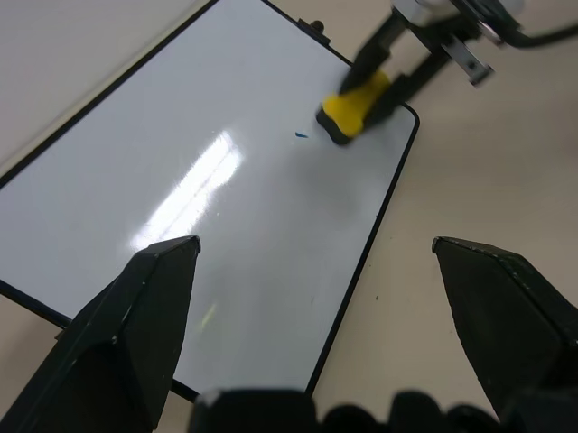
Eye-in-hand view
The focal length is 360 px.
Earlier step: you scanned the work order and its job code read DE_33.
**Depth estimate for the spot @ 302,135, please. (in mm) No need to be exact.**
269

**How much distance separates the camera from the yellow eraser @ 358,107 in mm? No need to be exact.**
264

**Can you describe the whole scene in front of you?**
I see a shiny whiteboard with a black border on a beige surface, with light reflecting off it. Another gripper at the top is holding a yellow and black eraser near a small blue mark. My own dark gripper fingers are visible at the lower left and right.

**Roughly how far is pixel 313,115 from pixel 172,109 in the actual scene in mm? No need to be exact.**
107

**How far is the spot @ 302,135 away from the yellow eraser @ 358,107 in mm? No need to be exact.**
46

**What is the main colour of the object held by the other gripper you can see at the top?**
Yellow, with a black part

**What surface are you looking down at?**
A glossy whiteboard with a black edge, lying on a plain beige surface.

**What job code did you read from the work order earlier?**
DE_33

